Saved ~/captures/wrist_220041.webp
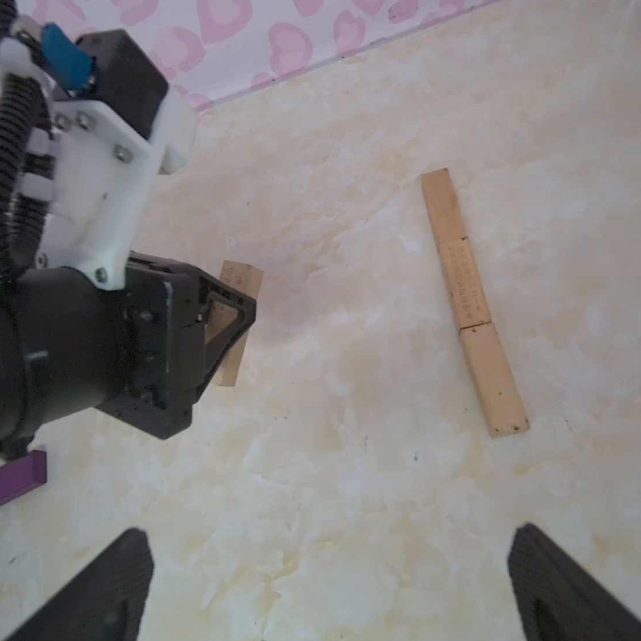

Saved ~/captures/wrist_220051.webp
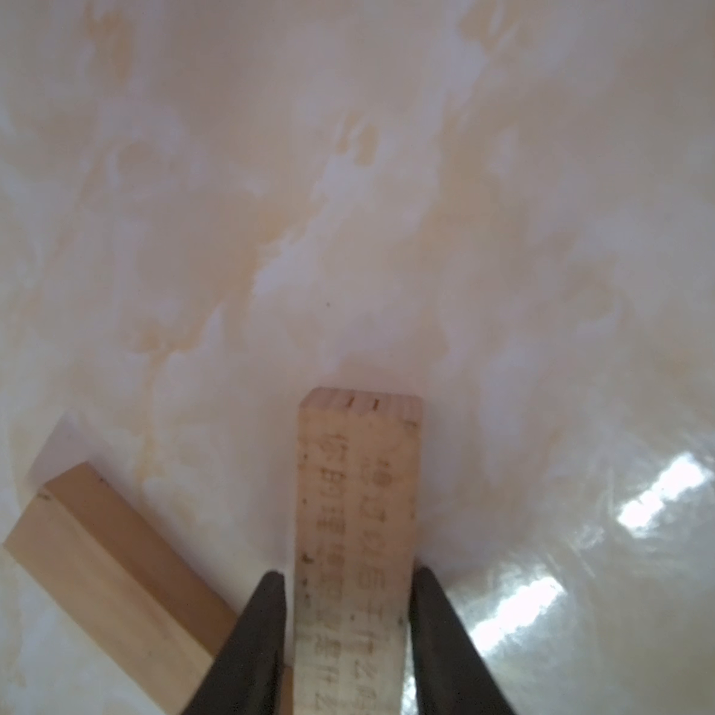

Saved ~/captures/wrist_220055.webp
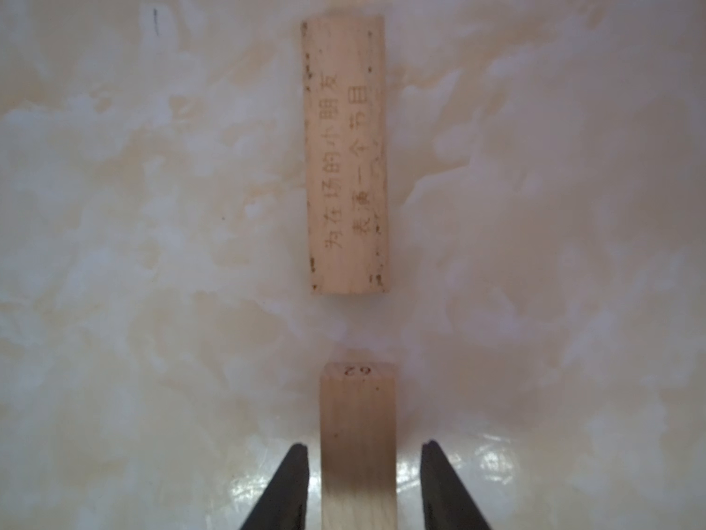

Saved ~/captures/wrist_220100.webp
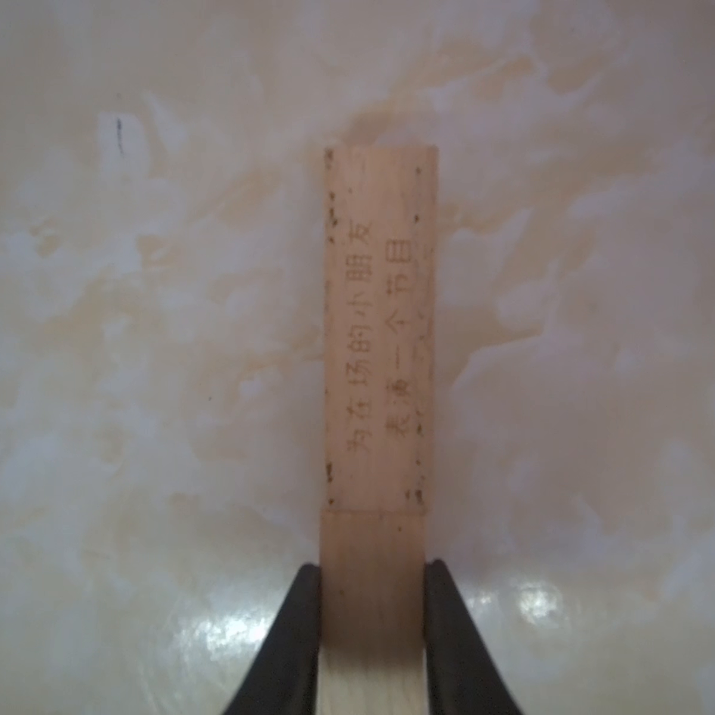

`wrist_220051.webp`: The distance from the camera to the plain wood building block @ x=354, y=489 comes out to 8 cm.
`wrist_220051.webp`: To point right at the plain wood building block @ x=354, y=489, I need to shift 0 cm to the right and 3 cm up.
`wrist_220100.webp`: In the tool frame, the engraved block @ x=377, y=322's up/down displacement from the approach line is 6 cm up.
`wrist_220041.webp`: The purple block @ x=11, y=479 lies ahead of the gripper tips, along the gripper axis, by 19 cm.
